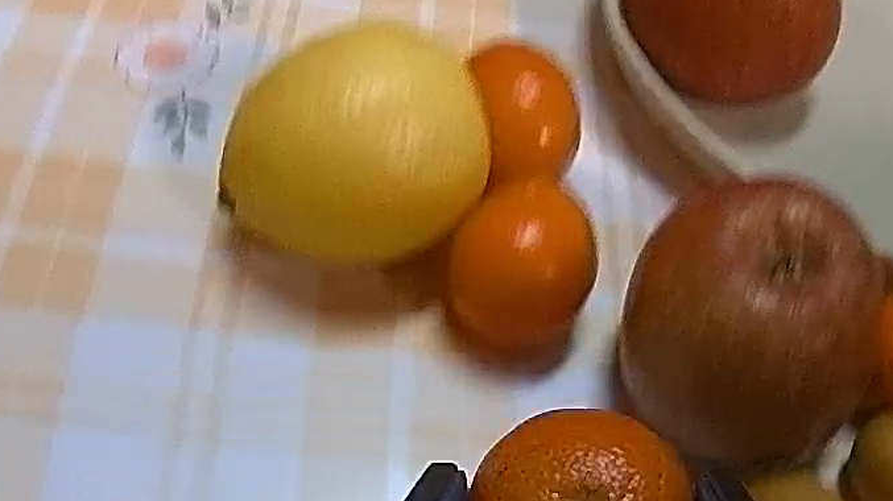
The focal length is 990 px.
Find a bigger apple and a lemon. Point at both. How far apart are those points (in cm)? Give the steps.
Bigger apple: at (752, 299), depth ≈ 20.0 cm
Lemon: at (356, 152), depth ≈ 20.9 cm
Gap across the image ≈ 8.9 cm
Depth gap = 20.9 - 20.0 = 0.9 cm
Distance = sqrt(gap across the image^2 + depth gap^2) = sqrt(8.9^2 + 0.9^2) = 8.9 cm
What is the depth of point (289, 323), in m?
0.229
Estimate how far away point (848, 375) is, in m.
0.208
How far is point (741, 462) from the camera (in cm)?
21.4
